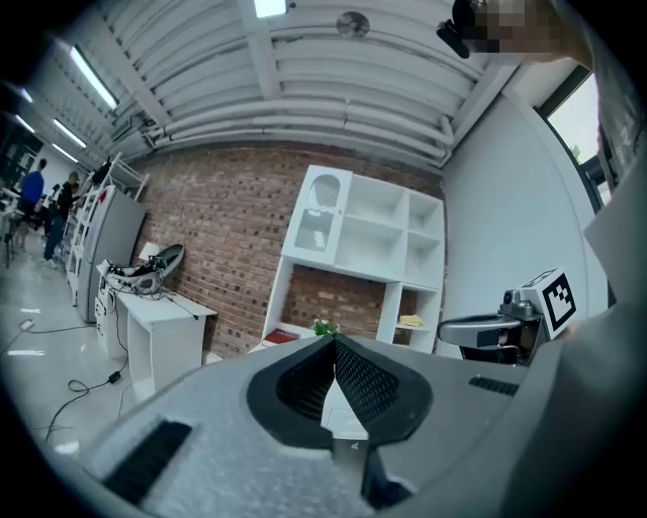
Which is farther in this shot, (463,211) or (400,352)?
(463,211)

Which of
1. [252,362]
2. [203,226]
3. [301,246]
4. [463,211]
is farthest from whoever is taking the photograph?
[203,226]

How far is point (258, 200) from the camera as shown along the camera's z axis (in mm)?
1259

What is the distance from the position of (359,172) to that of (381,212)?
49.8 cm

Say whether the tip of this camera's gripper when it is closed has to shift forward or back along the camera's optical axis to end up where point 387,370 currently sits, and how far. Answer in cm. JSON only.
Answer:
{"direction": "back", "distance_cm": 5.1}

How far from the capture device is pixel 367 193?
108.6 cm

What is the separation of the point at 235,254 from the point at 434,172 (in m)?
2.159

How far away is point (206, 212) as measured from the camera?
1236 millimetres

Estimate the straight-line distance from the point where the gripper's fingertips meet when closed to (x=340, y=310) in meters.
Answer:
1.036

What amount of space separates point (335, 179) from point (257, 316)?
3.732 feet

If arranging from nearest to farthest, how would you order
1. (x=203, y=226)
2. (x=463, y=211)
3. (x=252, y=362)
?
(x=252, y=362), (x=463, y=211), (x=203, y=226)

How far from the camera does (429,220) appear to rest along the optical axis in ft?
3.448

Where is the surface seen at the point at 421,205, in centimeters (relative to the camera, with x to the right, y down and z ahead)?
(70.0, -39.4, 102.0)

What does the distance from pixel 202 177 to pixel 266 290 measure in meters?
1.510

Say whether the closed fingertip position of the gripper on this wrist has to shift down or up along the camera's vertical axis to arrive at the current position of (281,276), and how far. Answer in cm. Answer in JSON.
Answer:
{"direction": "down", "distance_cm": 5.8}

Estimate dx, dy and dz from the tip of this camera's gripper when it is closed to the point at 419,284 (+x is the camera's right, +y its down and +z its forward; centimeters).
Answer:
(53.1, 10.6, 71.6)

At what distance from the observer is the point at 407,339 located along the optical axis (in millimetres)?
983

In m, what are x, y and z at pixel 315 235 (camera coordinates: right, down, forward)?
(-0.070, -0.131, 0.866)

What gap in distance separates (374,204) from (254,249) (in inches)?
40.99

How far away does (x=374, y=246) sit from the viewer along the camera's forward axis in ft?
3.652

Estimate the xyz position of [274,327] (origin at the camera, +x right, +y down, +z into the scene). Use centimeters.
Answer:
(-35.0, 45.3, 91.9)

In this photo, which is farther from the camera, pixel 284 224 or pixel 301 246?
pixel 284 224

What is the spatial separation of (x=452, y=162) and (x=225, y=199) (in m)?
2.297

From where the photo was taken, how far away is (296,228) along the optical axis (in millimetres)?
868

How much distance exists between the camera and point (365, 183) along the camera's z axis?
996mm

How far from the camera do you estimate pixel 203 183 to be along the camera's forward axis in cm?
130.5
